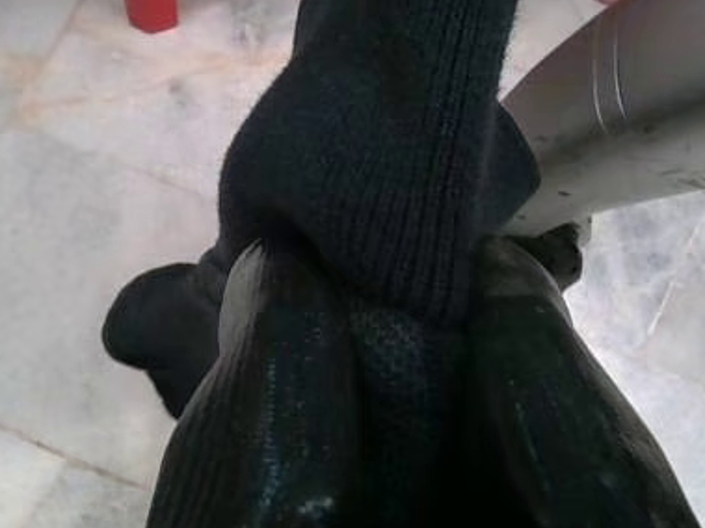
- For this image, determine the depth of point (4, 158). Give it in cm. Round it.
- 89cm
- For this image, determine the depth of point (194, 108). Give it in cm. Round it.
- 93cm
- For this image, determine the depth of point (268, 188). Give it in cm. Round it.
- 8cm
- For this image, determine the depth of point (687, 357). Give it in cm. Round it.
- 86cm
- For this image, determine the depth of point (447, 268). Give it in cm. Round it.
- 7cm
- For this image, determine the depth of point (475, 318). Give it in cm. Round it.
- 7cm
